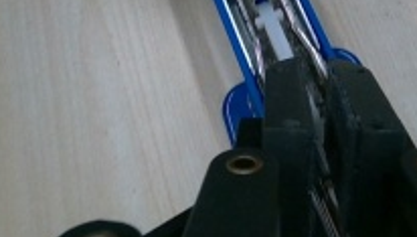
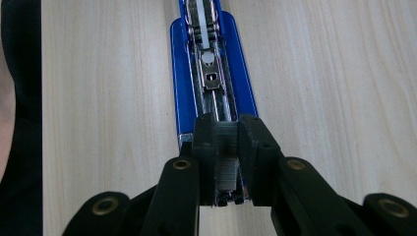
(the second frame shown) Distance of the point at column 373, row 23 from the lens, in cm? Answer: 16 cm
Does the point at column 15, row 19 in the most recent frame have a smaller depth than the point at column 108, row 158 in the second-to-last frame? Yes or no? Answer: no
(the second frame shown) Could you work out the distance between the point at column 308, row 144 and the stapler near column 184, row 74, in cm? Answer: 10 cm
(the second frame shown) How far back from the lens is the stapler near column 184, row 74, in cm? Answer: 15 cm
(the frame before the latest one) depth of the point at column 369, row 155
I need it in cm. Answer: 7 cm
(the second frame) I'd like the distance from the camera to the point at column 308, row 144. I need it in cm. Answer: 15 cm
